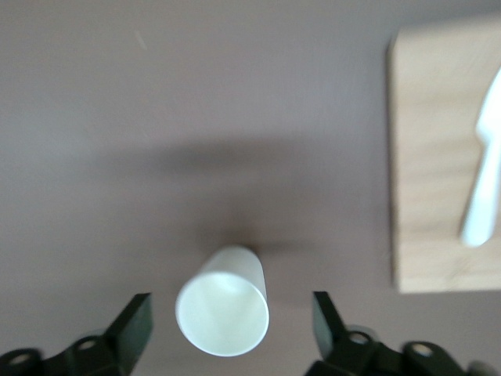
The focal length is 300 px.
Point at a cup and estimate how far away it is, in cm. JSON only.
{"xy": [221, 305], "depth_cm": 30.0}
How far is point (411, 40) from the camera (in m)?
0.272
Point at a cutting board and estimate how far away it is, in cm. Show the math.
Location: (444, 66)
Endpoints: (444, 23), (444, 291)
Size in the image = 291 - 23 = 268 px
Actual size ~ 25.6 cm
Depth = focal length * actual size / size in the image = 300 * 25.6 / 268 = 28.7 cm
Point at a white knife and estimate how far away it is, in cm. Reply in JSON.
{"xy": [481, 215], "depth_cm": 28.8}
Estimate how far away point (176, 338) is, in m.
0.355
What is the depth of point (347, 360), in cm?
9.4
